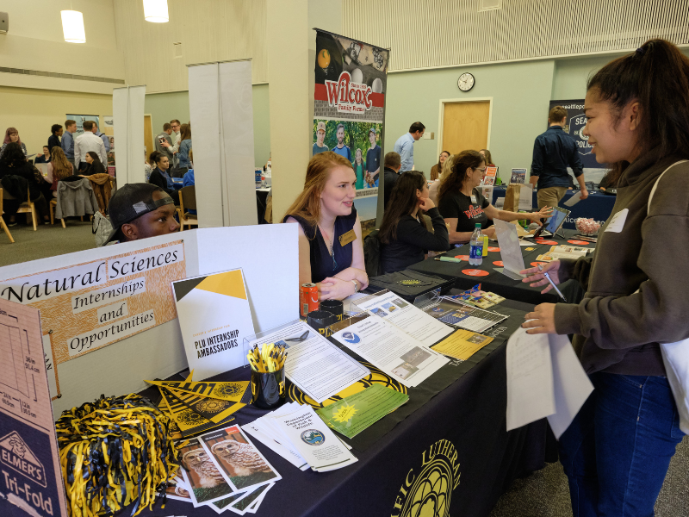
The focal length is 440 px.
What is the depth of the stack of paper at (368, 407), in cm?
100.1
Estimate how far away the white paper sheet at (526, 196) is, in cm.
367.4
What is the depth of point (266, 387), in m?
1.000
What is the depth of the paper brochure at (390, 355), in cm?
126.6
